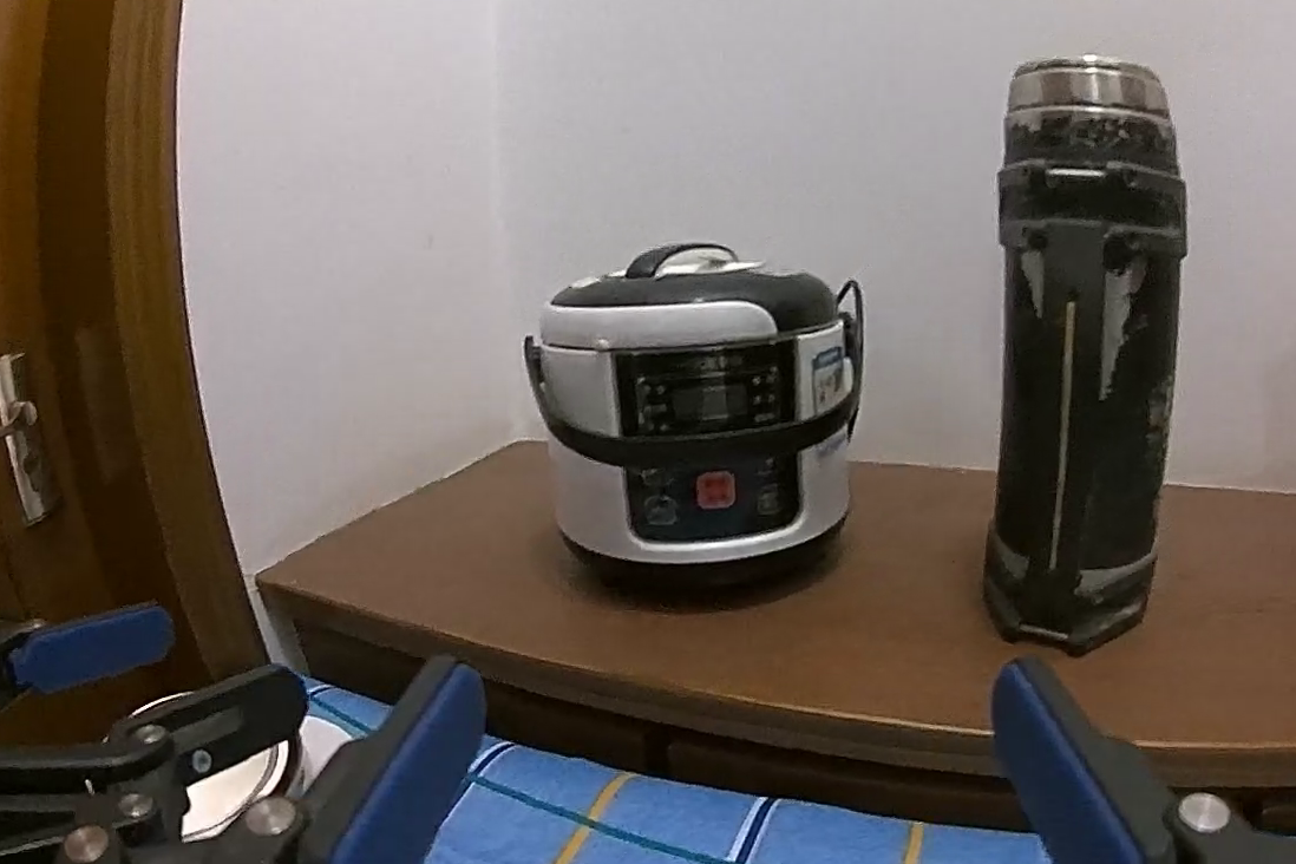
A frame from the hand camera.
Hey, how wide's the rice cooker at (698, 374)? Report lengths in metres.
0.197
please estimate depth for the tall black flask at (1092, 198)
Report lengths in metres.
0.309
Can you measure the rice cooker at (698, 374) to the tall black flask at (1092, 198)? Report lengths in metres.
0.237
